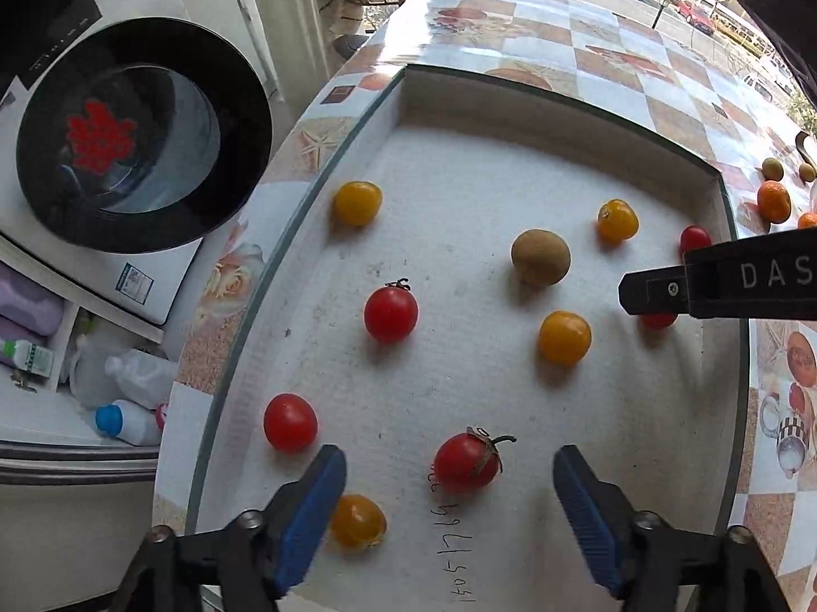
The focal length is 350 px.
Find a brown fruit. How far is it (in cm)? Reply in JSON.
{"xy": [540, 257], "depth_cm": 13.2}
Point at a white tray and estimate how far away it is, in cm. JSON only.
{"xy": [559, 109], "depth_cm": 15.6}
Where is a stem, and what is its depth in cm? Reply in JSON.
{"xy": [489, 443], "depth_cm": 12.1}
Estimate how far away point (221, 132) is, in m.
0.339
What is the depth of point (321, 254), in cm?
15.1
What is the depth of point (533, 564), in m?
0.123
